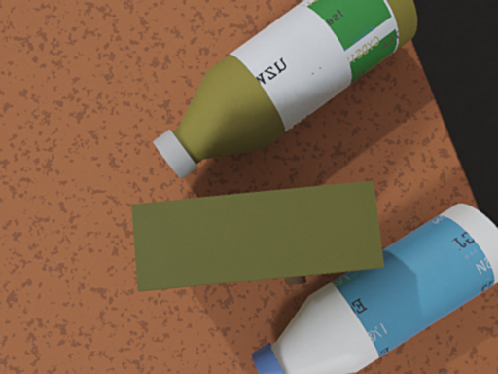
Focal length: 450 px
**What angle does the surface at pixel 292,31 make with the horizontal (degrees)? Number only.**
23

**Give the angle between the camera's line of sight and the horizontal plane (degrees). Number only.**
85

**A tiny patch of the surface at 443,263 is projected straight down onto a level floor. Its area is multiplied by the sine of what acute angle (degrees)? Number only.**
74

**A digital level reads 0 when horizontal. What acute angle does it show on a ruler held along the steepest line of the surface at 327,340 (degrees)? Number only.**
25

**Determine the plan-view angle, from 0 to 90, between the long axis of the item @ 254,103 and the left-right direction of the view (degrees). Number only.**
37

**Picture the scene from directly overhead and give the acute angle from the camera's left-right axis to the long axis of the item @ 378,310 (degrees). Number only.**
31

